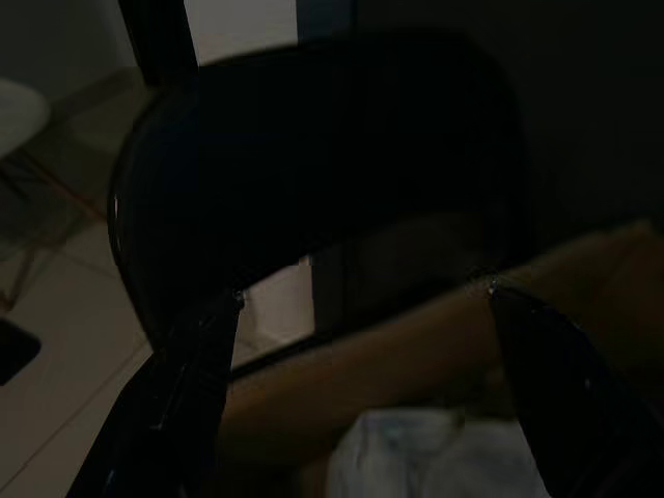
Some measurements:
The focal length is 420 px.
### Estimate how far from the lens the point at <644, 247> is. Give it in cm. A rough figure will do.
Estimated at 41 centimetres.

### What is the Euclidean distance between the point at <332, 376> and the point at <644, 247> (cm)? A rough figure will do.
I get 33 centimetres.

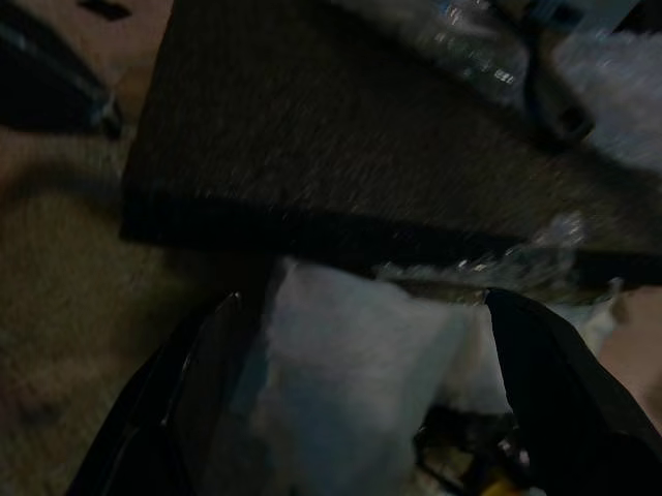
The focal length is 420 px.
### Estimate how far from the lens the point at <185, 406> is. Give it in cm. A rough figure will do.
Estimated at 7 centimetres.

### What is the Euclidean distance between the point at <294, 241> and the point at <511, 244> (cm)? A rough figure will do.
I get 6 centimetres.

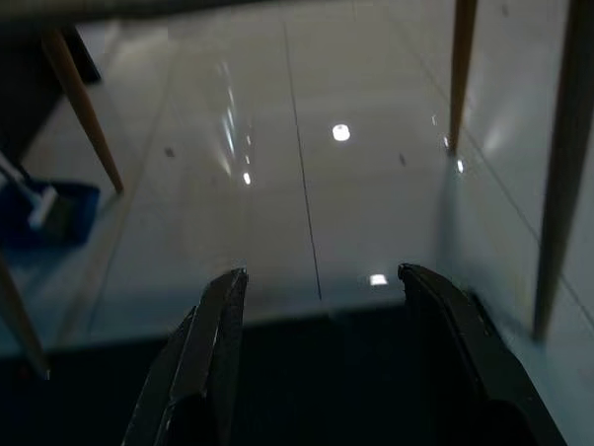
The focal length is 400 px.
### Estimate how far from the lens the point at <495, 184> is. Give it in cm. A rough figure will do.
Estimated at 109 centimetres.

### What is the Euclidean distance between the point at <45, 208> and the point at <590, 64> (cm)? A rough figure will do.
I get 125 centimetres.

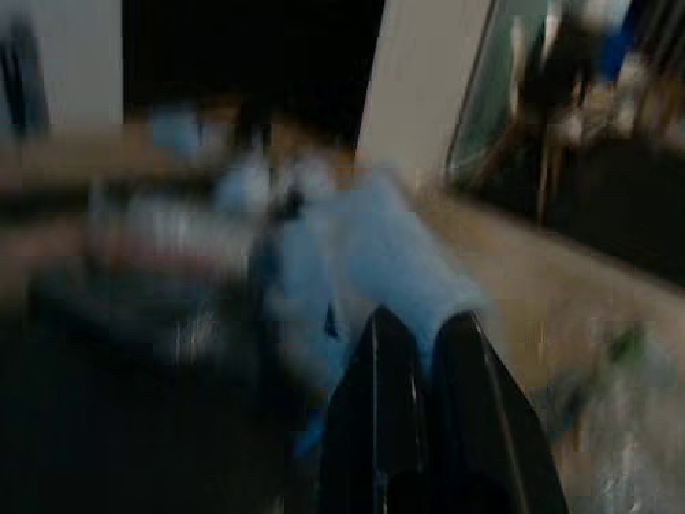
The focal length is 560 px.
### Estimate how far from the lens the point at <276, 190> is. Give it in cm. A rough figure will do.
Estimated at 53 centimetres.

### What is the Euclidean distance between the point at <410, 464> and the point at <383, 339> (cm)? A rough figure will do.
I get 2 centimetres.

